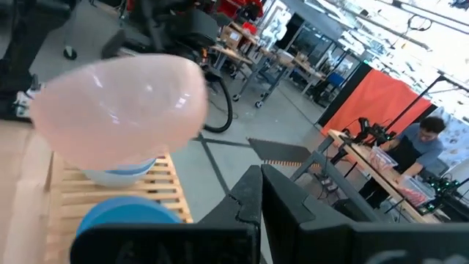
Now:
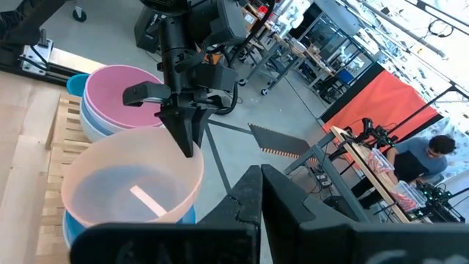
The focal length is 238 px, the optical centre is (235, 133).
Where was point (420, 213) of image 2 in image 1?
[431, 205]
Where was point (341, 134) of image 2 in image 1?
[340, 136]
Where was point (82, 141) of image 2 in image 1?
[81, 180]
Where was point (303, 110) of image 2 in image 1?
[299, 117]
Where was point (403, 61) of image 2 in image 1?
[390, 58]
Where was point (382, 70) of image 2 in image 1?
[371, 68]
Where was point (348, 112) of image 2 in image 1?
[343, 114]
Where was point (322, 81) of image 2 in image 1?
[313, 86]
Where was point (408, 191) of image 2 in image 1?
[415, 185]
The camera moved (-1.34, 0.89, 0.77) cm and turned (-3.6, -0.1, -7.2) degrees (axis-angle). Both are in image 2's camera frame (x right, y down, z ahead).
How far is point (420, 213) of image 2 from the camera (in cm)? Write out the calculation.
Match in image 1: (431, 205)
Lens distortion: small
Corrected for the turn = (431, 205) rotated by (3.6, 0.1, 7.2) degrees = (418, 212)
Disparity in x = 418 - 420 = -2 px, too small to triangulate
Depth by eye ≈ 209.3 cm
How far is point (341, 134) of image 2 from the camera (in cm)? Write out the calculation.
Match in image 1: (340, 136)
Lens distortion: small
Corrected for the turn = (340, 136) rotated by (3.6, 0.1, 7.2) degrees = (340, 134)
Disparity in x = 340 - 341 = -1 px, too small to triangulate
Depth by eye ≈ 255.0 cm
